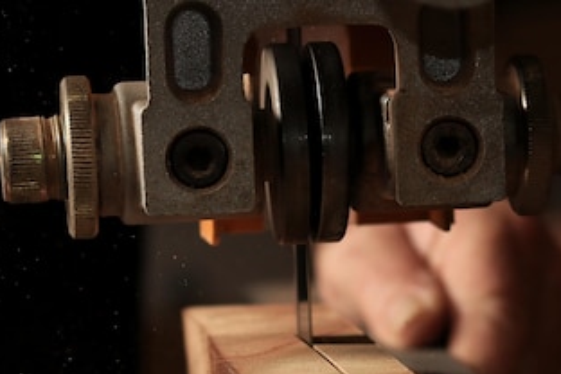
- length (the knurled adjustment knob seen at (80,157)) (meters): 0.040
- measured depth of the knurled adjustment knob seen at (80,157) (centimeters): 68.4
